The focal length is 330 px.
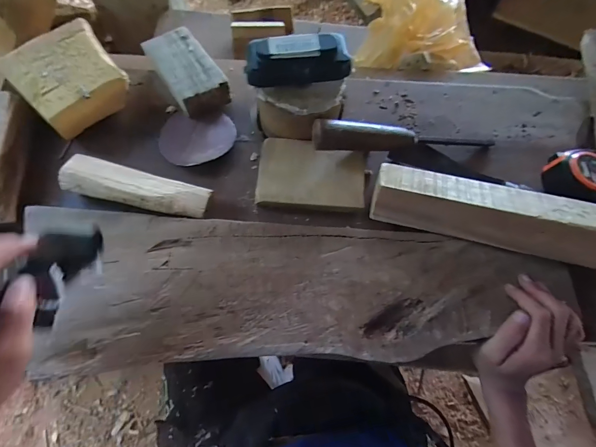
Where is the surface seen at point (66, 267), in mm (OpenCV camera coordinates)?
(-187, 35, 267)

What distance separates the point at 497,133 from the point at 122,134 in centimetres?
47.9

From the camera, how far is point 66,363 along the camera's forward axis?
295mm

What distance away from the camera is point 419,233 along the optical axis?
35.2cm

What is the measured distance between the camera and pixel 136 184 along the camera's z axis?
0.354 m

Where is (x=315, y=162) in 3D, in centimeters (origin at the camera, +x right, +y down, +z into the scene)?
(2.0, -7.2, 38.7)

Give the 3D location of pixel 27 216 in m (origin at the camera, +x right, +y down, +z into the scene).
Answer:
(-0.282, -0.007, 0.346)

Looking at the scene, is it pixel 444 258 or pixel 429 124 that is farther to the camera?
pixel 429 124

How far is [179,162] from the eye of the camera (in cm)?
39.5

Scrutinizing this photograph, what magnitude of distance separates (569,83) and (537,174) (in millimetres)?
177

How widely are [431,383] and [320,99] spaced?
3.220 feet

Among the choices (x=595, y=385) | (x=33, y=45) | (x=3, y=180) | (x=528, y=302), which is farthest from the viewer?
(x=595, y=385)

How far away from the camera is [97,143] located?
40.8 cm

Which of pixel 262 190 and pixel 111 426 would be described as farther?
pixel 111 426

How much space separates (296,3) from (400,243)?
6.143ft

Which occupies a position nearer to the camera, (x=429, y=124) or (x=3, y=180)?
(x=3, y=180)

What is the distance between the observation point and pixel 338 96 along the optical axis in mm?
358

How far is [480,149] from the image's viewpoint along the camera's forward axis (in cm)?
41.9

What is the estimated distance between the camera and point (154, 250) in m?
0.336

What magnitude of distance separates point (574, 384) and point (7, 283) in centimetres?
131.7

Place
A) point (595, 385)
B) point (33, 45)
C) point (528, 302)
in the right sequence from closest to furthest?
1. point (528, 302)
2. point (33, 45)
3. point (595, 385)

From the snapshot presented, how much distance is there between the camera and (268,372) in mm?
828

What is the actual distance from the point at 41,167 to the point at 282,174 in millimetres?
291
